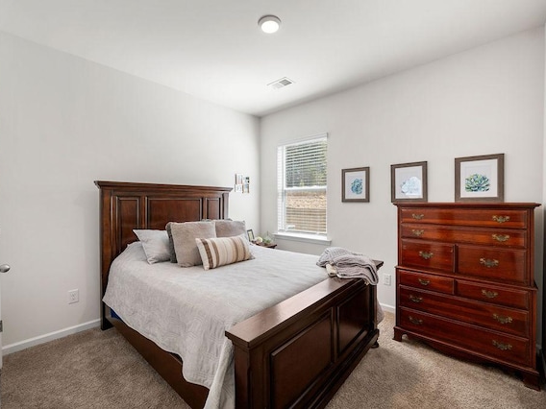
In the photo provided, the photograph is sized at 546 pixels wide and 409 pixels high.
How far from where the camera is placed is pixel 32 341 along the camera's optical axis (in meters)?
2.39

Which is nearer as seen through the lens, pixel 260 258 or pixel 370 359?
pixel 370 359

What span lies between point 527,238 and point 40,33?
4082mm

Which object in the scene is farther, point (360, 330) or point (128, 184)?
point (128, 184)

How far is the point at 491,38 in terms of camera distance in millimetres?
2433

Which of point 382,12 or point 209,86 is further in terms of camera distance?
point 209,86

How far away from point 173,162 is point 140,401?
2.48 metres

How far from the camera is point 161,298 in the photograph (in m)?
1.86

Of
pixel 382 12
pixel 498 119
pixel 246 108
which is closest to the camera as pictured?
pixel 382 12

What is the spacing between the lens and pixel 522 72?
7.71ft

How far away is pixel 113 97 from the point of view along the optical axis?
291 cm

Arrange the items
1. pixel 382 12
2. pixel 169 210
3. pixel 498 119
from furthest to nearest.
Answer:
pixel 169 210
pixel 498 119
pixel 382 12

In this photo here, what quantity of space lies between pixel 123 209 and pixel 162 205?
43 centimetres

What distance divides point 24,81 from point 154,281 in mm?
2095

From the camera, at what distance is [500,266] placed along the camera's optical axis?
2.05 metres

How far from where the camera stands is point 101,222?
8.75 ft

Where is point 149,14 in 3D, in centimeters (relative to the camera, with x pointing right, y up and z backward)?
(-93, 143, -207)

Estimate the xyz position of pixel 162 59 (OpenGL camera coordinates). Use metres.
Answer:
(-1.08, 1.43, -2.71)

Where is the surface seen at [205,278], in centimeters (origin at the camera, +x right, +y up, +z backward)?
(-49, -54, -200)

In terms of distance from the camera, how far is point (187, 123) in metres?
3.58

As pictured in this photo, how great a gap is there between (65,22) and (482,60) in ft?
11.6

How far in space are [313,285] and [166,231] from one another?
1548 millimetres

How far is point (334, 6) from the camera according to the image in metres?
2.00
